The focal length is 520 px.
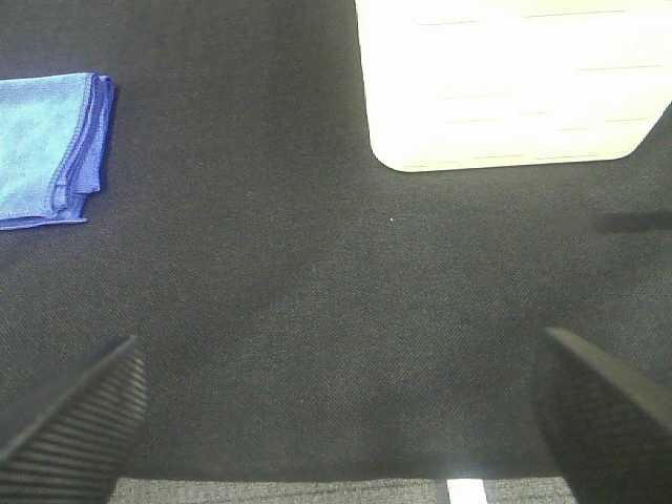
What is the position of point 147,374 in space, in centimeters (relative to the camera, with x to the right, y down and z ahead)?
(-12.2, 9.1, 34.3)

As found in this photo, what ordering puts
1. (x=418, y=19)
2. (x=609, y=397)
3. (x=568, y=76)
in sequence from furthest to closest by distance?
(x=568, y=76) > (x=418, y=19) > (x=609, y=397)

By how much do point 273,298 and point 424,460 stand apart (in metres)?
0.144

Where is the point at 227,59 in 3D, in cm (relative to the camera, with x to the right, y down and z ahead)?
(-10.6, -17.1, 51.6)

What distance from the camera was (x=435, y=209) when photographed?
1.350ft

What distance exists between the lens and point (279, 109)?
476mm

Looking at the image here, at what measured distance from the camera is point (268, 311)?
368mm

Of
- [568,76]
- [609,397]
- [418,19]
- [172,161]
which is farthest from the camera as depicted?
[172,161]

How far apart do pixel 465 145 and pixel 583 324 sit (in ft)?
0.498

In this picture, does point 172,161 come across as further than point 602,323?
Yes

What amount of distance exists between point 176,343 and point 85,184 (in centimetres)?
16.4

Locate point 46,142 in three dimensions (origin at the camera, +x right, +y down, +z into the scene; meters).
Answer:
(-0.241, -0.076, 0.442)

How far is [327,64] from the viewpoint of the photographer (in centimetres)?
50.8

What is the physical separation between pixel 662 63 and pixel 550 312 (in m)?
0.173

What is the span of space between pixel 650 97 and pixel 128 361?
38.0cm

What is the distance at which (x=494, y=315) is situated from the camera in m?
0.362

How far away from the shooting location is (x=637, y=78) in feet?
1.131

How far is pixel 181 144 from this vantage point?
45.6 centimetres

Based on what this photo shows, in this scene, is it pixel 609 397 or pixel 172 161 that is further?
pixel 172 161

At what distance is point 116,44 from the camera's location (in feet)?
1.745

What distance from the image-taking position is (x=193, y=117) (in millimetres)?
474

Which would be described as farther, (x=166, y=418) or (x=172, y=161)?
(x=172, y=161)

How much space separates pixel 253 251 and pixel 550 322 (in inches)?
8.50
